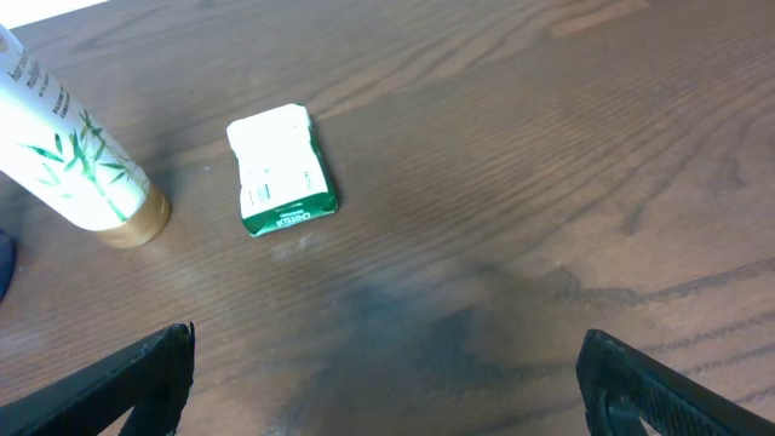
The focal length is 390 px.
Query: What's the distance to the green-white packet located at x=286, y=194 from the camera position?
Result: ~234 millimetres
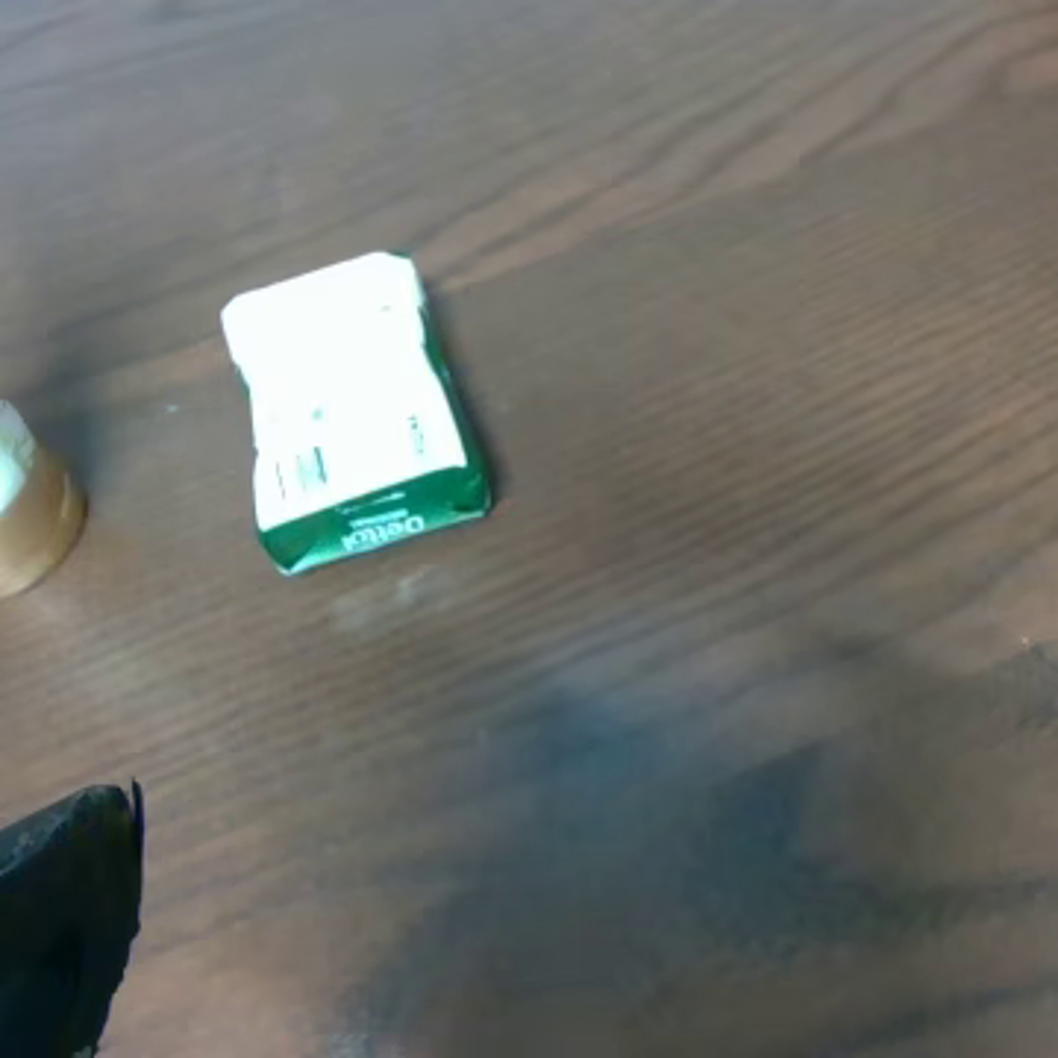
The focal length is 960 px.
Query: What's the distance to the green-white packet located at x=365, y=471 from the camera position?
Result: ~234 millimetres
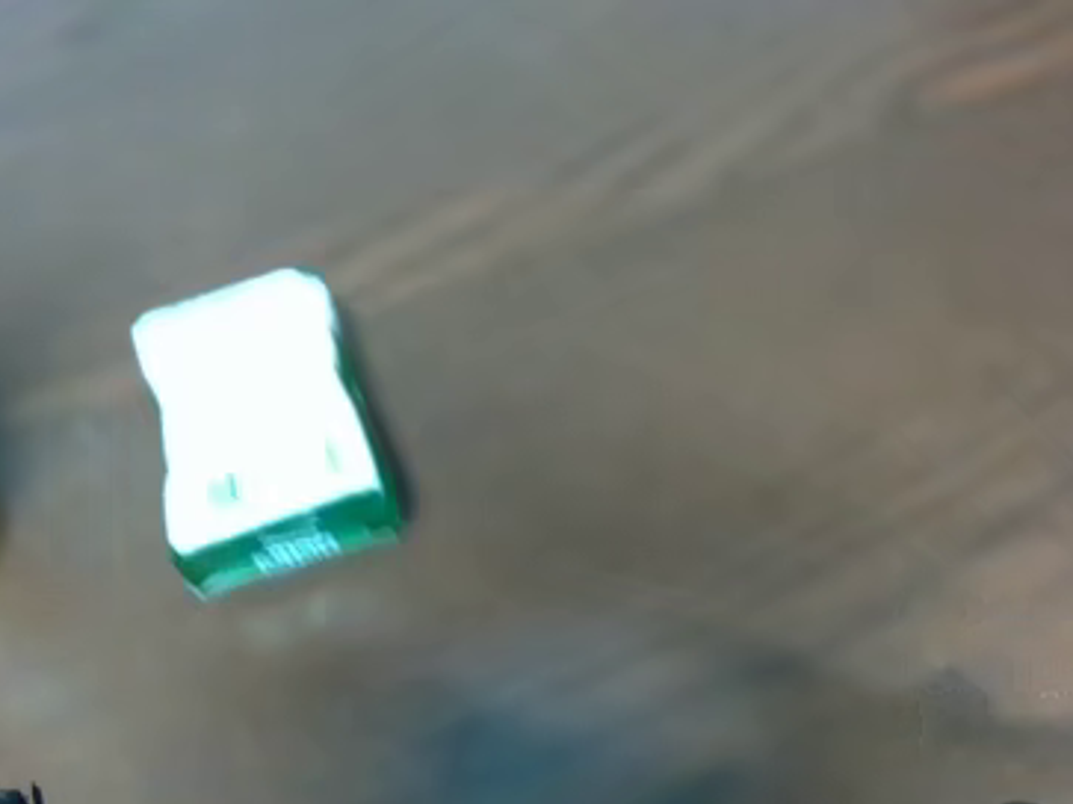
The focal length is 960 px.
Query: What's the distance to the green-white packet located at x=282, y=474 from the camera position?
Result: ~239 millimetres
